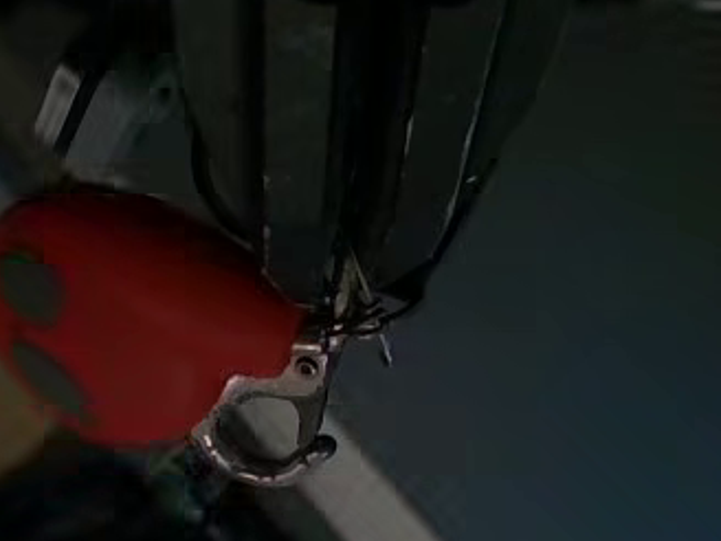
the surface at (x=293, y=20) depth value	7 cm.
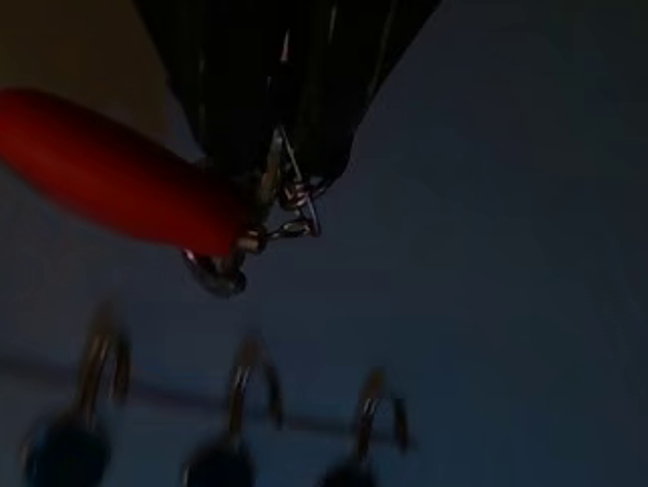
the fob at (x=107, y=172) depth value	11 cm.
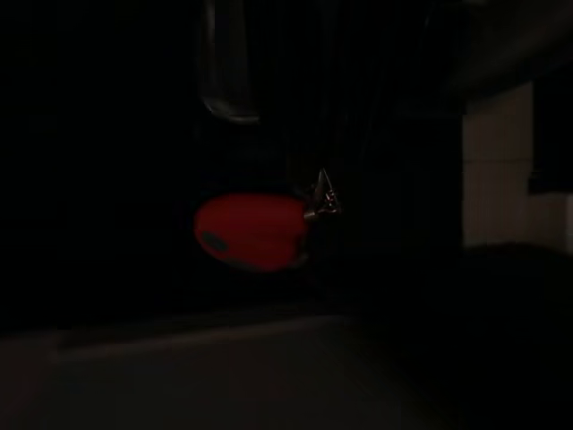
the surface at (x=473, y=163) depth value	83 cm.
